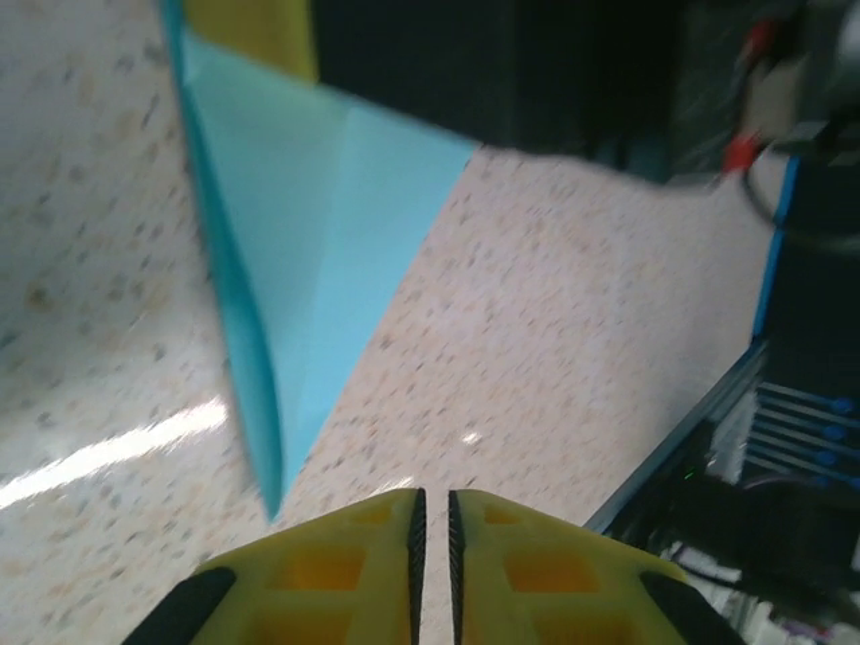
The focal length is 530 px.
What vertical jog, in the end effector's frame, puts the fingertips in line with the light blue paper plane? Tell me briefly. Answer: Approximately 4.2 cm up.
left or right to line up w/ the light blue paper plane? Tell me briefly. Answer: Easy: left.
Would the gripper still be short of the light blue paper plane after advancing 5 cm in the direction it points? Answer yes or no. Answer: yes
